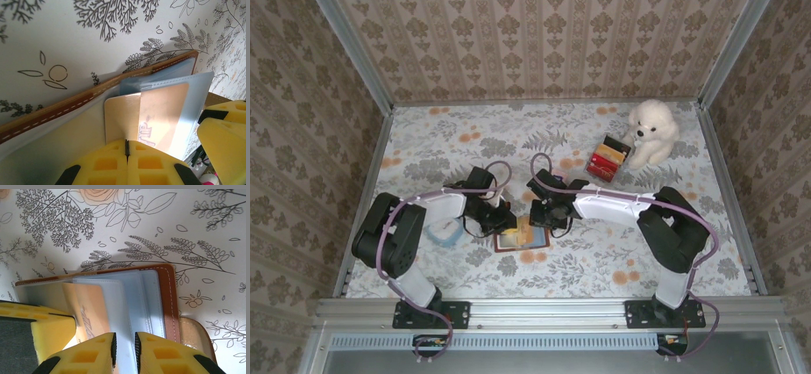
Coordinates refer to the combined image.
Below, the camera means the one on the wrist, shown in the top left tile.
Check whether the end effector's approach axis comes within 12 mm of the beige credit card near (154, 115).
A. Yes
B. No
B
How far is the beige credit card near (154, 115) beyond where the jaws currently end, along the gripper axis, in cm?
1.1 cm
